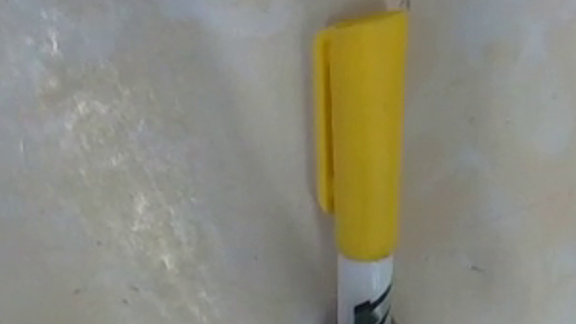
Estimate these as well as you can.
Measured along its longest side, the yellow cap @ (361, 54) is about 4 centimeters.
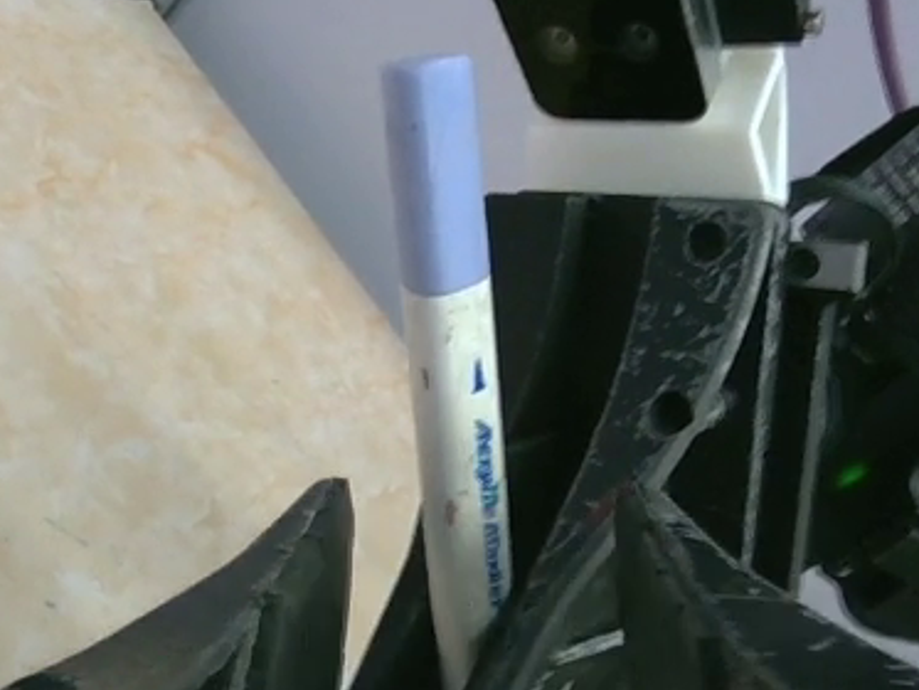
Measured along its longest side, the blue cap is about 3 centimeters.
